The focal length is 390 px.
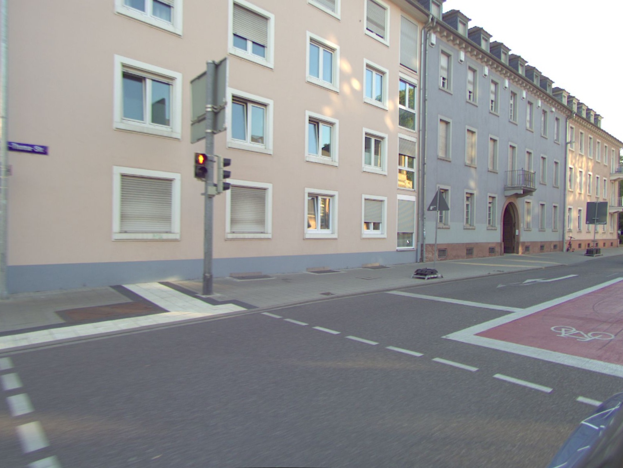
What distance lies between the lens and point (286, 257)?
42.6 feet

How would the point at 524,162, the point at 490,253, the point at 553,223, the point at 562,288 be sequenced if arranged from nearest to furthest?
the point at 562,288 < the point at 490,253 < the point at 524,162 < the point at 553,223

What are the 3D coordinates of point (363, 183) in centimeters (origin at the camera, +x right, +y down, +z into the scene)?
(206, -196, 1578)

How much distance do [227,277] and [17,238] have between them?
5152mm

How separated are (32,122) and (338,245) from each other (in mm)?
10235

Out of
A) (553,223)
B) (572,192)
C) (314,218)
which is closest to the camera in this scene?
(314,218)

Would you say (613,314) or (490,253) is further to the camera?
(490,253)

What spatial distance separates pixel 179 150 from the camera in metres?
10.2

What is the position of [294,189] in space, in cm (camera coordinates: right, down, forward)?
(-61, -146, 1315)

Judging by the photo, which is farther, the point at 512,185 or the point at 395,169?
the point at 512,185

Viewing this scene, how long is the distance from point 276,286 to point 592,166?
40161 millimetres

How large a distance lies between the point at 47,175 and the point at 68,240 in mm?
1444

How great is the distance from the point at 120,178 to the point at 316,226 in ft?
23.1

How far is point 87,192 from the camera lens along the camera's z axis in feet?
28.3

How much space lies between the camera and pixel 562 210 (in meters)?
32.9

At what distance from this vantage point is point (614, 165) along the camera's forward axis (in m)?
43.8

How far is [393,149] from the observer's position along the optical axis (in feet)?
56.5

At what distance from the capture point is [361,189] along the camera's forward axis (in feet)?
51.5

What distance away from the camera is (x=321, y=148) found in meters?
14.2

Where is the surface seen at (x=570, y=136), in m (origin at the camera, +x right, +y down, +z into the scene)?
(21.17, -7.70, 33.41)

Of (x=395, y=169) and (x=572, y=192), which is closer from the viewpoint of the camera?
(x=395, y=169)

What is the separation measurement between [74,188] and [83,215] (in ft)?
2.01

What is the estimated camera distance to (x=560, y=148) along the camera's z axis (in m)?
32.1
